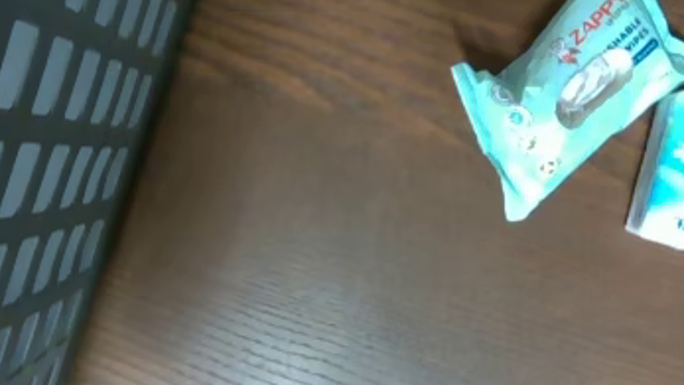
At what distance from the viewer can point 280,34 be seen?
349 millimetres

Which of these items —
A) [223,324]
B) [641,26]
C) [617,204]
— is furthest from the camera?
[223,324]

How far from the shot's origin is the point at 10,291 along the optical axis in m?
0.248

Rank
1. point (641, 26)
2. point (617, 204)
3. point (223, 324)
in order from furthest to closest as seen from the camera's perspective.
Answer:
point (223, 324) → point (617, 204) → point (641, 26)

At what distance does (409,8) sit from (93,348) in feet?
0.840

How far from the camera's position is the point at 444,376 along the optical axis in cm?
34.1

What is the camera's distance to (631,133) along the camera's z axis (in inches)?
12.96

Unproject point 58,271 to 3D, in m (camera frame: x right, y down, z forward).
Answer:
(-0.128, 0.036, 0.292)

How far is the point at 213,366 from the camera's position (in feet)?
1.164

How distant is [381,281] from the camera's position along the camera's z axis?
1.129ft

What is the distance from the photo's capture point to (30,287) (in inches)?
10.49

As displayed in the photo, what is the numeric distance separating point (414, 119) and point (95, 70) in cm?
16.1

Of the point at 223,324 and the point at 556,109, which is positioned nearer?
the point at 556,109

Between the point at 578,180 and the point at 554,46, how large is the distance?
0.075 m

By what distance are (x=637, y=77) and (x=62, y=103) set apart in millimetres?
248

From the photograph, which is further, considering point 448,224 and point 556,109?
point 448,224

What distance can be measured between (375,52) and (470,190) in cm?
8.9

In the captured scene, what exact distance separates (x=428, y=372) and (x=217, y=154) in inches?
6.46

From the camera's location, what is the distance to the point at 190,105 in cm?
35.5

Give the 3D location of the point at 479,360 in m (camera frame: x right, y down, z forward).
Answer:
(0.074, 0.090, 0.339)

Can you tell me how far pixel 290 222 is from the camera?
1.146 ft

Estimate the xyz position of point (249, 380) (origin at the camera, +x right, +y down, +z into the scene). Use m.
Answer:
(-0.051, 0.104, 0.353)

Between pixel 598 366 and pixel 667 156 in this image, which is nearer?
pixel 667 156
